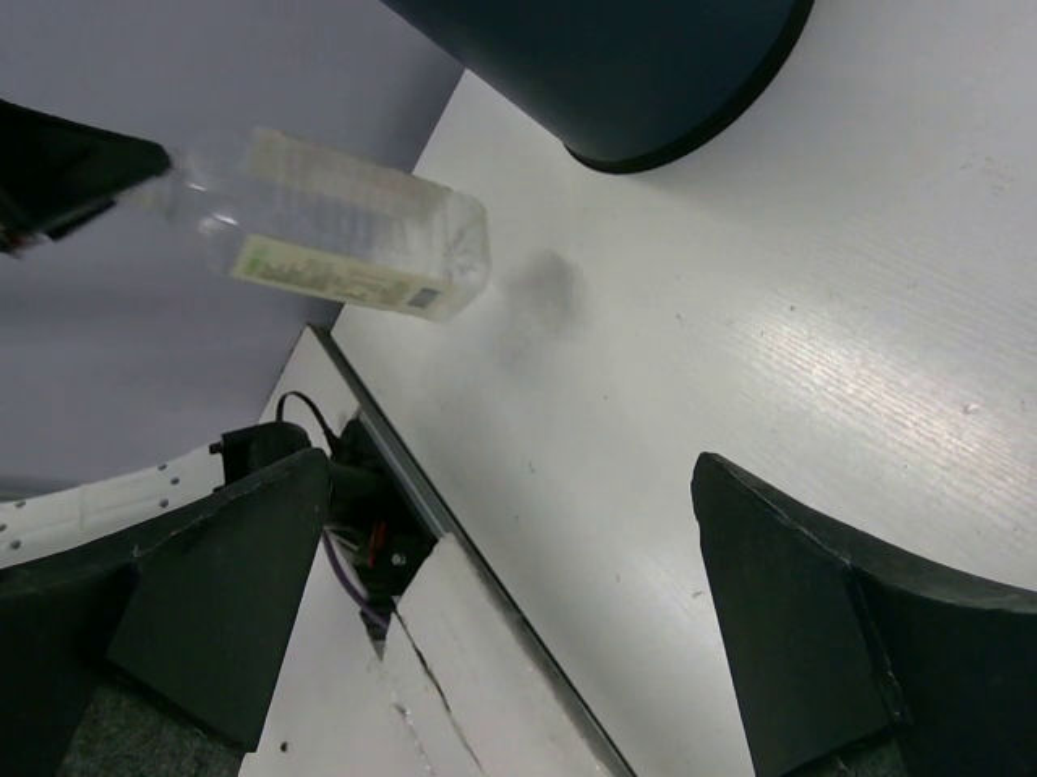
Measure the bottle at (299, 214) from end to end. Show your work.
True size ~ 21.8 cm
Endpoints: (157, 179), (488, 262)
Size in pixels = sqrt((488 - 157)**2 + (262 - 179)**2) = 341 px
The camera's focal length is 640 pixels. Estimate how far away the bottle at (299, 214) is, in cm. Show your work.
Depth = focal length * true size / size in pixels = 640 * 21.8 / 341 = 40.9 cm
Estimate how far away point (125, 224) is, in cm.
64.5
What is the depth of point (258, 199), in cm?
37.9
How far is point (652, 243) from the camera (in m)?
0.459
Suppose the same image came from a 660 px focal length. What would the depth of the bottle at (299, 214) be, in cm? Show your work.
Depth = focal length * true size / size in pixels = 660 * 21.8 / 341 = 42.2 cm
